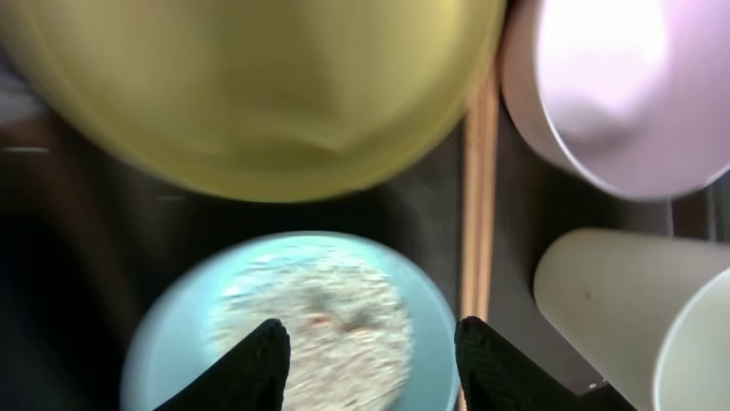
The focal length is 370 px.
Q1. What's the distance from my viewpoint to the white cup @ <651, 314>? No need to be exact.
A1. 125 millimeters

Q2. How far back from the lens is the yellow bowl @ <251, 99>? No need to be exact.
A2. 160 millimeters

